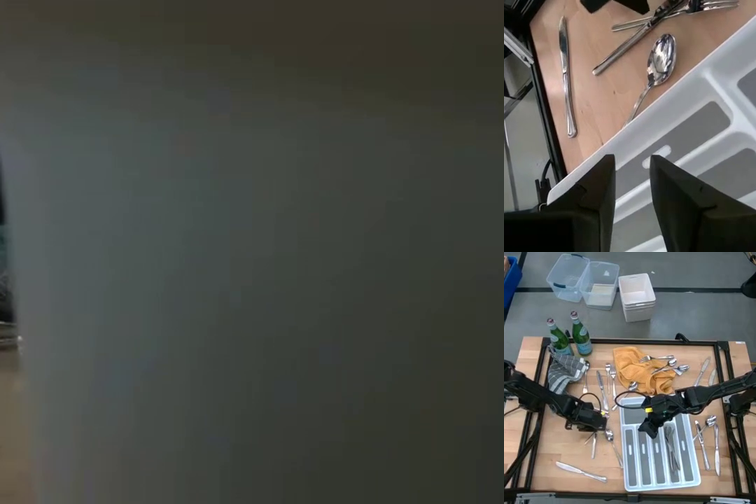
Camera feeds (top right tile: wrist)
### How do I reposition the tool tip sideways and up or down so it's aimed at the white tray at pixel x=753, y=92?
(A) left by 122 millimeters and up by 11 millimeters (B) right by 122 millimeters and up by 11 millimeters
(B) right by 122 millimeters and up by 11 millimeters

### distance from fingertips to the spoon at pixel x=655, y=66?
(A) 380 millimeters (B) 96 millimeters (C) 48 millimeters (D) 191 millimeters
(D) 191 millimeters

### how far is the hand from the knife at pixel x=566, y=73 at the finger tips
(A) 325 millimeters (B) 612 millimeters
(A) 325 millimeters

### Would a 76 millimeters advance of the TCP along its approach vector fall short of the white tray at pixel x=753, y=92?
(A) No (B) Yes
(B) Yes

